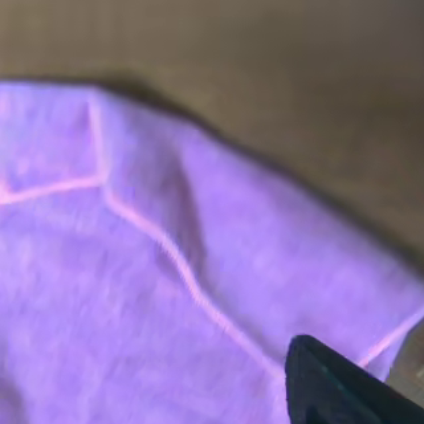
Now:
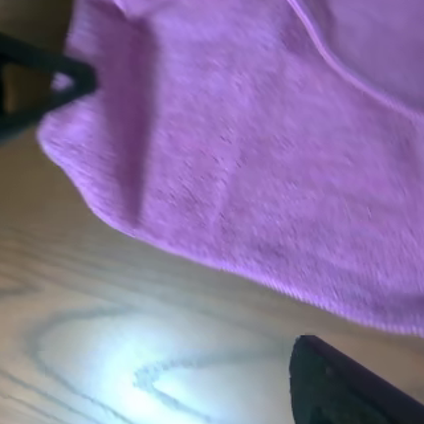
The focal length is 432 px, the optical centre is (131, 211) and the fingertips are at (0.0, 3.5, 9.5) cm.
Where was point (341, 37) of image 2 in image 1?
[211, 270]
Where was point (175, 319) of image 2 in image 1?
out of view
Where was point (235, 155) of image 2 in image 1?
[102, 368]
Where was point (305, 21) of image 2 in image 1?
[176, 257]
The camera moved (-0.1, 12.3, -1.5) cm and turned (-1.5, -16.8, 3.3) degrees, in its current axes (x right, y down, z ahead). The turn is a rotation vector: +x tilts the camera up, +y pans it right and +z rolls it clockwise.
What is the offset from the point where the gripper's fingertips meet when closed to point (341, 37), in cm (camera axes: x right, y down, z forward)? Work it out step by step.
Same point in image 1: (211, 270)
Lens distortion: small
With the camera's turn undone = (211, 270) rotated by (1.5, 16.8, -3.3) degrees = (357, 255)
Shift in y = 255 - 37 = 218 px
Pixels from centre = 255 - 211 = 44 px
Depth = (focal length * move down - pixels from centre * move ahead) / shift = (432 * 12.3 - 44 * (-1.5)) / 218 = (5313.6 - (-66)) / 218 = 5379.6 / 218 = 24.7 cm
Right of the camera ≈ 12.1 cm
Down from the camera ≈ -10.1 cm
Offset = (right, down, depth) - fingertips = (12.1, -10.1, 24.7) - (0.0, 3.5, 9.5) = (12.1, -13.6, 15.2) cm
Would the fingertips close on that exact spot? no
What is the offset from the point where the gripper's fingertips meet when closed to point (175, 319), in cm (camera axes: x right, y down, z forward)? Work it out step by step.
Same point in image 1: out of view, so can't triangulate
Depth by eye ≈ 28.4 cm
Right of the camera = (x - centre x) * depth / focal length = (175 - 131) * 28.4 / 432 = 2.9 cm
Down from the camera = (y - centre y) * depth / focal length = (319 - 211) * 28.4 / 432 = 7.1 cm
Offset = (right, down, depth) - fingertips = (2.9, 7.1, 28.4) - (0.0, 3.5, 9.5) = (2.9, 3.6, 18.9) cm
Would the fingertips close on that exact spot? no
